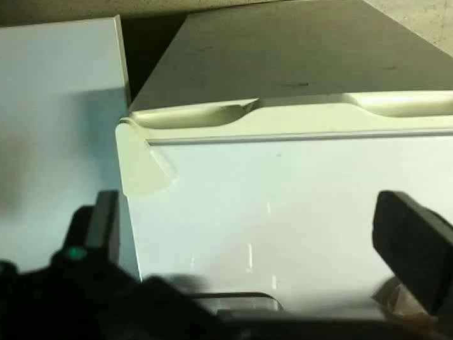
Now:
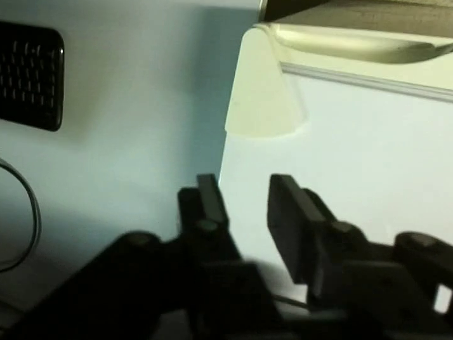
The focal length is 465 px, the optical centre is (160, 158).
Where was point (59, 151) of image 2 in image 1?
[1, 229]
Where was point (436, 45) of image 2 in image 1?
[242, 105]
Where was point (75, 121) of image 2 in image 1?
[6, 202]
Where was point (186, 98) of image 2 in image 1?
[90, 161]
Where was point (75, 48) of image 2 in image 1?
out of view
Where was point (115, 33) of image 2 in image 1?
[17, 127]
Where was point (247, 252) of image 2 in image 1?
[169, 269]
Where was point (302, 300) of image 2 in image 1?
[217, 289]
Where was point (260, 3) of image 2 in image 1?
[123, 82]
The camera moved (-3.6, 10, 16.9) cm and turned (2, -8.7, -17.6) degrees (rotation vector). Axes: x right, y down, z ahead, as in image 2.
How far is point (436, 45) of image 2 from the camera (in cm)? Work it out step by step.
Match in image 1: (242, 105)
Lens distortion: small
Corrected for the turn = (242, 105) rotated by (-2, 8.7, 17.6) degrees = (326, 159)
Shift in y = 159 - 45 = 114 px
Pixels from centre = 159 - 158 = 1 px
Depth = (focal length * move down - pixels from centre * move ahead) / shift = (465 * 10 - 1 * 16.9) / 114 = (4650 - 16.9) / 114 = 4633.1 / 114 = 40.6 cm
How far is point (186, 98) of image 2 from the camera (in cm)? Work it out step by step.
Match in image 1: (90, 161)
Lens distortion: small
Corrected for the turn = (90, 161) rotated by (-2, 8.7, 17.6) degrees = (160, 167)
Shift in y = 167 - 98 = 69 px
Pixels from centre = 167 - 158 = 9 px
Depth = (focal length * move down - pixels from centre * move ahead) / shift = (465 * 10 - 9 * 16.9) / 69 = (4650 - 152.1) / 69 = 4497.9 / 69 = 65.2 cm
